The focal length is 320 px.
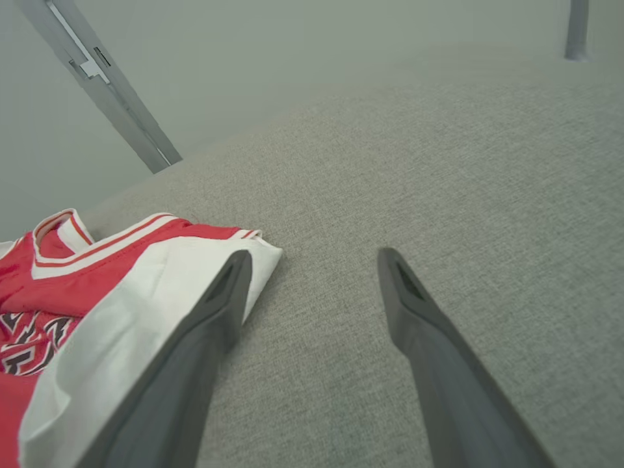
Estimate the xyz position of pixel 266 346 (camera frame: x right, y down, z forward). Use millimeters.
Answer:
(-23, 56, 159)

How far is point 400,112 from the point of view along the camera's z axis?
0.913 feet

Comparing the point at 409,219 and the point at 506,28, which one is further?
the point at 506,28

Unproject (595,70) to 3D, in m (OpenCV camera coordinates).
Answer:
(0.215, -0.124, 0.240)

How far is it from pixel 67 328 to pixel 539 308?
0.253m

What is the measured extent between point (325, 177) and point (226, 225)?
8.2 centimetres

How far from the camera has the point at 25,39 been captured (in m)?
0.499

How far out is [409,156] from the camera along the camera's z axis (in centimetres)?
22.7

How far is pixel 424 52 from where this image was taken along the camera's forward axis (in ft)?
1.231

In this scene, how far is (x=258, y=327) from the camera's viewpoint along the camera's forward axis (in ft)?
0.549

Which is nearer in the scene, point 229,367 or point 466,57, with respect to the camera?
point 229,367

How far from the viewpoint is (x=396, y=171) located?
0.220 meters

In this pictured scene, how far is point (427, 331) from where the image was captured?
7.7 cm

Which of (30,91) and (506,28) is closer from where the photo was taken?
(30,91)

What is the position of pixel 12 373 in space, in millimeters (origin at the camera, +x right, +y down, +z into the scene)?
(-185, 86, 186)

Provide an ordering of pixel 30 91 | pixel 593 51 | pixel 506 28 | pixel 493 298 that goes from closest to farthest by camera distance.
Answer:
pixel 493 298 → pixel 30 91 → pixel 506 28 → pixel 593 51

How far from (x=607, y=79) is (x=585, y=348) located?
0.218 m

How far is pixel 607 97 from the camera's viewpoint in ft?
0.693

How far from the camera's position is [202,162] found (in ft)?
1.157

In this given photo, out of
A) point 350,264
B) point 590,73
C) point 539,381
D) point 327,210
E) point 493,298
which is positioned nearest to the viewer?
point 539,381

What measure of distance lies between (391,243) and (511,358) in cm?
7.6

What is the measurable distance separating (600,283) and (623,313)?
14 mm

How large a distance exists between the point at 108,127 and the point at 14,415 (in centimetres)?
59.7
